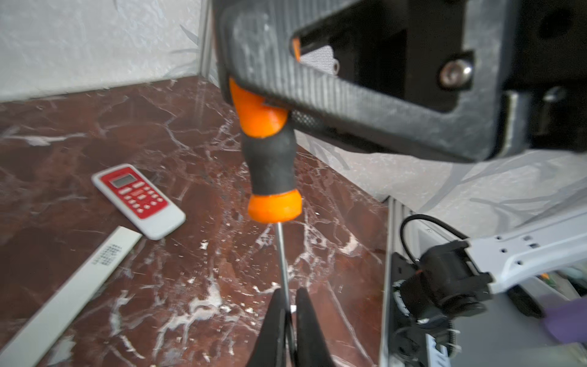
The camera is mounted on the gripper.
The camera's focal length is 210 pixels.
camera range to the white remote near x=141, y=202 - 30 cm.
